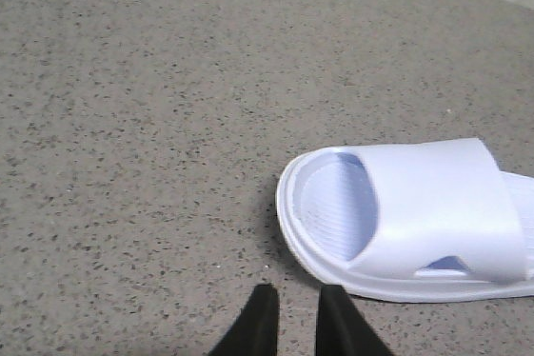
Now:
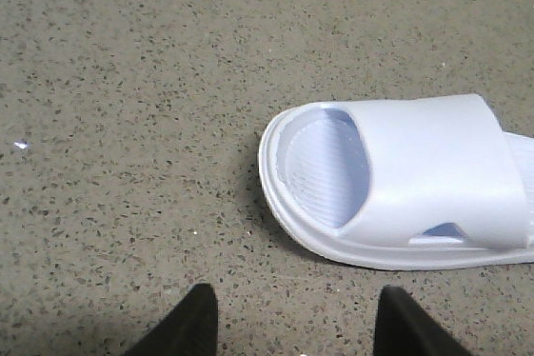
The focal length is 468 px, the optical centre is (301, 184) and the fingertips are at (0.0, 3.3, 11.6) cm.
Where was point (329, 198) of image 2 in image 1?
[341, 234]
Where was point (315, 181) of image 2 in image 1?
[328, 218]
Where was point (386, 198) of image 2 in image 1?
[393, 233]
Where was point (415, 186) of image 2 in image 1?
[419, 221]
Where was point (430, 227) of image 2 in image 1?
[434, 260]
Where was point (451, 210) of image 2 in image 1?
[453, 244]
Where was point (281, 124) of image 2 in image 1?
[297, 167]
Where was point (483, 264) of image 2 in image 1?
[487, 297]
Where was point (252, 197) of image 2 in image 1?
[270, 234]
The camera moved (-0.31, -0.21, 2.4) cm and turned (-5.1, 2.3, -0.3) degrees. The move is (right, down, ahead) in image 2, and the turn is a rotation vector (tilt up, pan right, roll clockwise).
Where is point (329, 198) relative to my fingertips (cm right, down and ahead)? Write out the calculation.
In image 1: (341, 234)
Lens distortion: small
With the camera's turn undone = (341, 234) rotated by (5.1, -2.3, 0.3) degrees = (322, 192)
Disparity in x = 322 - 329 = -7 px, too small to triangulate
Depth ~ 22.8 cm
Right of the camera = (x - centre x) * depth / focal length = (329 - 301) * 22.8 / 468 = 1.4 cm
Down from the camera = (y - centre y) * depth / focal length = (198 - 184) * 22.8 / 468 = 0.7 cm
From the fingertips = (right, down, depth) - fingertips = (1.4, 0.7, 22.8) - (0.0, 3.3, 11.6) = (1.4, -2.6, 11.2) cm
Between the fingers? no
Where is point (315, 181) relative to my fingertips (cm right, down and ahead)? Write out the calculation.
In image 1: (328, 218)
Lens distortion: small
With the camera's turn undone = (328, 218) rotated by (5.1, -2.3, 0.3) degrees = (309, 176)
Disparity in x = 309 - 315 = -6 px, too small to triangulate
Depth ~ 23.0 cm
Right of the camera = (x - centre x) * depth / focal length = (315 - 301) * 23.0 / 468 = 0.7 cm
Down from the camera = (y - centre y) * depth / focal length = (181 - 184) * 23.0 / 468 = -0.1 cm
From the fingertips = (right, down, depth) - fingertips = (0.7, -0.1, 23.0) - (0.0, 3.3, 11.6) = (0.7, -3.4, 11.4) cm
Between the fingers? no
